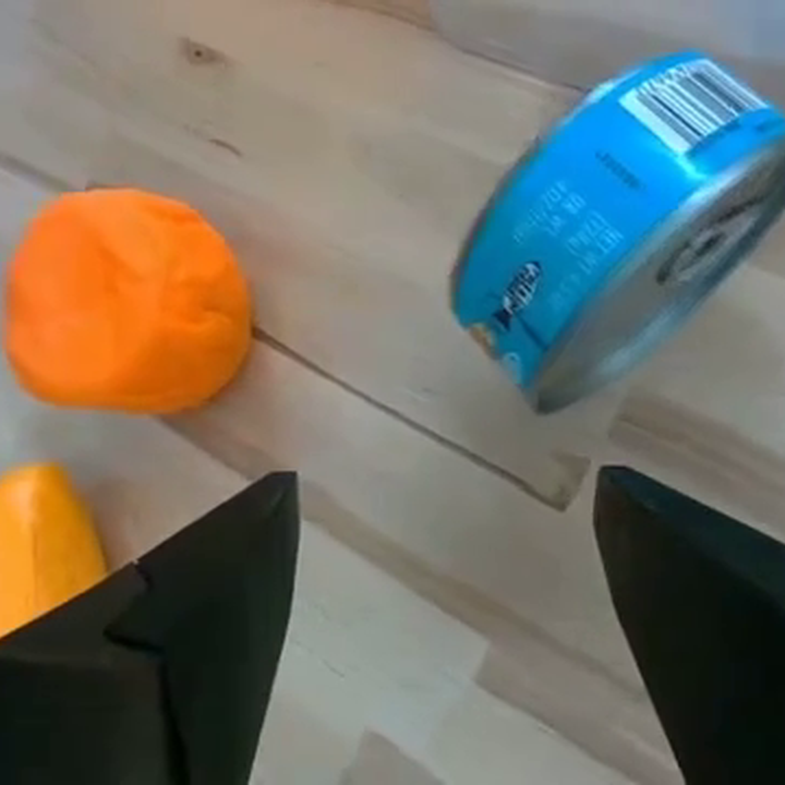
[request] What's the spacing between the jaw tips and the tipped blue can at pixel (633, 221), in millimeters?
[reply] Approximately 63 mm
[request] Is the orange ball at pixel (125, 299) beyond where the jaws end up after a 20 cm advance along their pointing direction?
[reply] Nope
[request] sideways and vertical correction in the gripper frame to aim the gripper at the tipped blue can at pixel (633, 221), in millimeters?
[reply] Right 34 mm and up 38 mm
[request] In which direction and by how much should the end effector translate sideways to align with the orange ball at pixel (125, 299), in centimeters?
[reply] Left 8.6 cm
